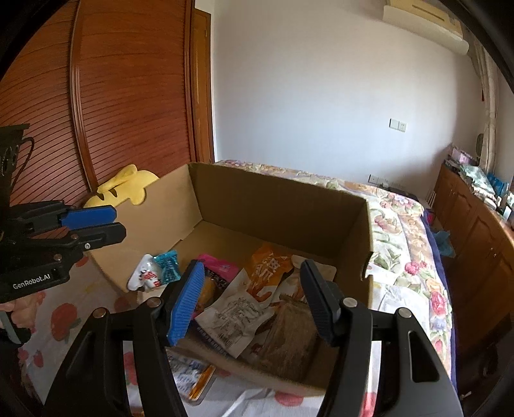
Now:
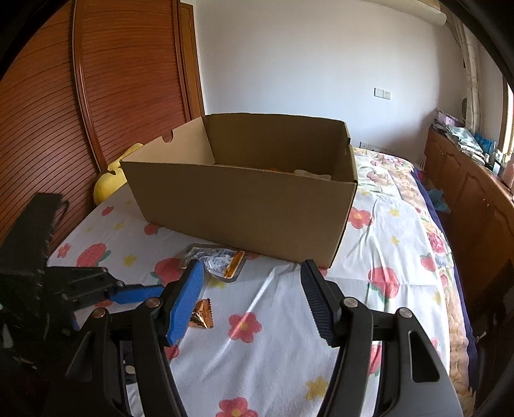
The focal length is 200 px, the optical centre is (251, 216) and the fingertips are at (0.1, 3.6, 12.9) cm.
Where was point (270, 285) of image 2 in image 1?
[237, 409]
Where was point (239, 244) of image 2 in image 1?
[210, 357]
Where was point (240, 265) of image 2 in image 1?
[207, 384]
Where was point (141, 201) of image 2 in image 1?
[108, 274]
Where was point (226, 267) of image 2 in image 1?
[193, 386]
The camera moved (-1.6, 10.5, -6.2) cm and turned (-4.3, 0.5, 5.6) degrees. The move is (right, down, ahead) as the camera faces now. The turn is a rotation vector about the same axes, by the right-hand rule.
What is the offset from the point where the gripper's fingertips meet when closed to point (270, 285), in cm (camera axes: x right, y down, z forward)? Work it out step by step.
Same point in image 1: (237, 409)
Lens distortion: too large to triangulate
Estimated depth ≈ 19.8 cm
Right of the camera ≈ 2.0 cm
Down from the camera ≈ 7.2 cm
From the fingertips = (right, down, depth) - fingertips = (2.0, 7.2, 19.8) - (0.1, 3.6, 12.9) = (1.9, 3.6, 6.9) cm
Between the fingers? no
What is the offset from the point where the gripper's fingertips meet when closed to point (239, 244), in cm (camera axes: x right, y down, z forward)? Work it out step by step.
Same point in image 1: (210, 357)
Lens distortion: too large to triangulate
Estimated depth ≈ 23.2 cm
Right of the camera = (x - centre x) * depth / focal length = (239 - 251) * 23.2 / 200 = -1.4 cm
Down from the camera = (y - centre y) * depth / focal length = (244 - 216) * 23.2 / 200 = 3.2 cm
From the fingertips = (right, down, depth) - fingertips = (-1.4, 3.2, 23.2) - (0.1, 3.6, 12.9) = (-1.5, -0.4, 10.3) cm
Between the fingers? no
